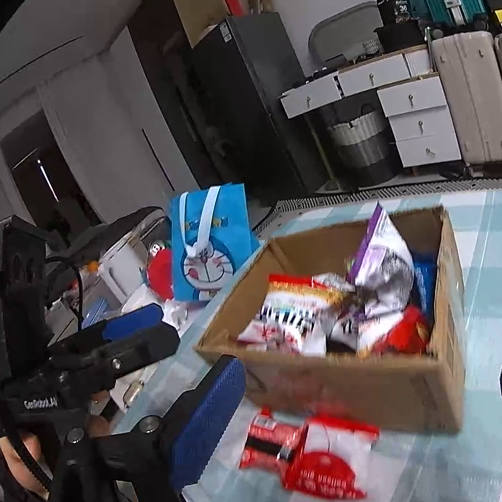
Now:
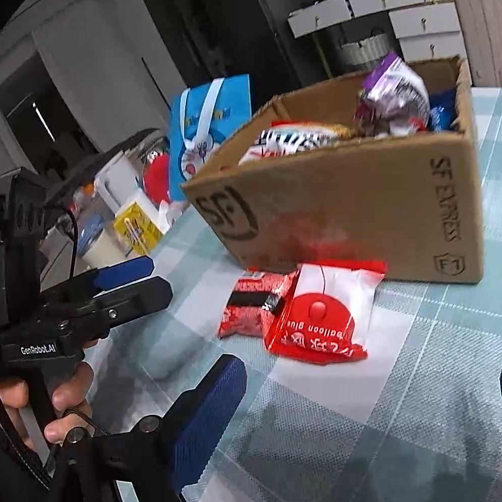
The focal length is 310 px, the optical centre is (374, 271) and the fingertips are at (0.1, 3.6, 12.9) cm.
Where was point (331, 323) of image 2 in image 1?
[336, 474]
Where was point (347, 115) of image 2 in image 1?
[340, 265]
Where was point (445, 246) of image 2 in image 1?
[428, 415]
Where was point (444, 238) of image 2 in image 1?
[426, 412]
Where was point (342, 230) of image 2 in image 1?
[340, 402]
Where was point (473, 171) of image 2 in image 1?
[446, 382]
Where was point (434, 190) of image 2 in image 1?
[415, 391]
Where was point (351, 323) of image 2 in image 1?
[352, 475]
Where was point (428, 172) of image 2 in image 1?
[409, 384]
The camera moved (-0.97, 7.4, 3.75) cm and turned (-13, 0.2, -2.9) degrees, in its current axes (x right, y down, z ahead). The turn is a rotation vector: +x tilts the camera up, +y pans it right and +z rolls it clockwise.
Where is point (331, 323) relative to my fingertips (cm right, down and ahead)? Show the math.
In image 1: (336, 474)
Lens distortion: too large to triangulate
Depth: about 19.2 cm
Right of the camera = (x - centre x) * depth / focal length = (331 - 374) * 19.2 / 310 = -2.7 cm
Down from the camera = (y - centre y) * depth / focal length = (323 - 271) * 19.2 / 310 = 3.2 cm
From the fingertips = (right, down, depth) - fingertips = (-2.7, 3.2, 19.2) - (0.1, 3.6, 12.9) = (-2.8, -0.4, 6.3) cm
If I closed now, would that point be between the fingertips? no
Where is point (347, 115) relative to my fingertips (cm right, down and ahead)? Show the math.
In image 1: (340, 265)
Lens distortion: too large to triangulate
Depth: about 29.9 cm
Right of the camera: about -2.8 cm
Down from the camera: about -16.8 cm
From the fingertips = (right, down, depth) - fingertips = (-2.8, -16.8, 29.9) - (0.1, 3.6, 12.9) = (-2.9, -20.4, 17.0) cm
If I closed now, would that point be between the fingertips? no
